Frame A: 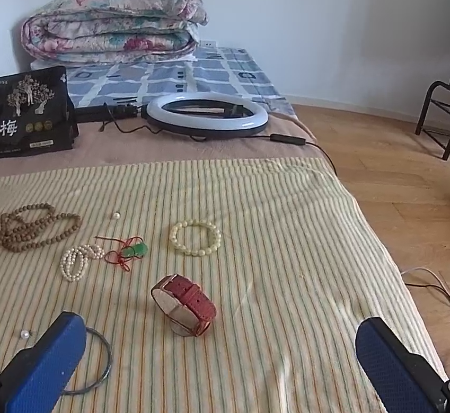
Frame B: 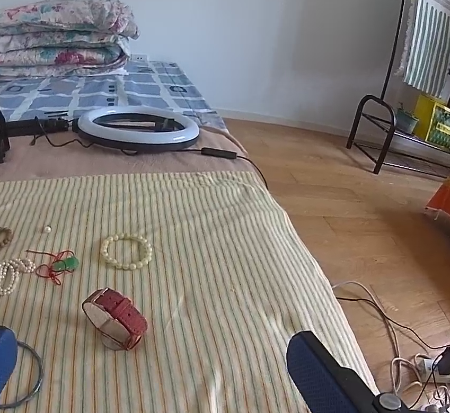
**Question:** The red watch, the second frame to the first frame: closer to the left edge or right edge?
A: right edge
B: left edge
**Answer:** A: right edge

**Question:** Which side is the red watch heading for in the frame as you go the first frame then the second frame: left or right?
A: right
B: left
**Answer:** B: left

